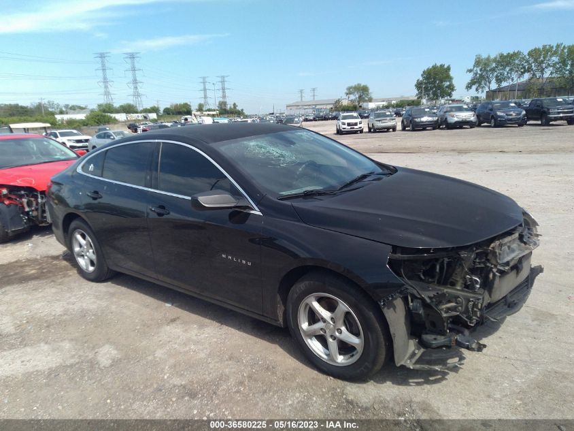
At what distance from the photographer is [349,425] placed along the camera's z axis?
2.58 metres

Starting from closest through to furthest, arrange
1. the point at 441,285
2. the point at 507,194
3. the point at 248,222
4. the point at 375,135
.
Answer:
the point at 441,285, the point at 248,222, the point at 507,194, the point at 375,135

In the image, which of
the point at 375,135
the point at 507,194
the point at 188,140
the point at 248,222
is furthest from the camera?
the point at 375,135

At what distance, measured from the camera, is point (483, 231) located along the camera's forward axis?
9.42ft

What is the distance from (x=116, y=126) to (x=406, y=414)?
70.5 m

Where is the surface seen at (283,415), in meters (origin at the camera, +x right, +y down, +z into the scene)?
(-0.02, 1.27, 2.70)

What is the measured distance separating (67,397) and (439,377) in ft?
8.64

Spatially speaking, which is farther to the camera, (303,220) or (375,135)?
(375,135)

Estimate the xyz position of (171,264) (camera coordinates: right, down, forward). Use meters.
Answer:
(-1.07, 0.45, 3.94)

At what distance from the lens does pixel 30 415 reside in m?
2.87

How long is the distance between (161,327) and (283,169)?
6.06 feet

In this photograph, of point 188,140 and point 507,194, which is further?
point 507,194

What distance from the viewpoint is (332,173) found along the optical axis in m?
3.87

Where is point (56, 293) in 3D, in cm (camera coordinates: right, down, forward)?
(-265, 89, 490)

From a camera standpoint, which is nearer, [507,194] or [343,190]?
[343,190]

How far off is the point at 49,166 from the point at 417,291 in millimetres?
6837

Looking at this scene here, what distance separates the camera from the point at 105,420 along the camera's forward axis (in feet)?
9.09

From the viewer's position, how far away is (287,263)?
9.97ft

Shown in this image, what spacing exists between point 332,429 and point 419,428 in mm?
510

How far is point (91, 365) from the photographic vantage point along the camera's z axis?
135 inches

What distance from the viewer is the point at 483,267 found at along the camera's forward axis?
287cm

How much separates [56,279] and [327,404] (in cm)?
407

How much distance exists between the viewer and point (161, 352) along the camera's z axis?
353 cm
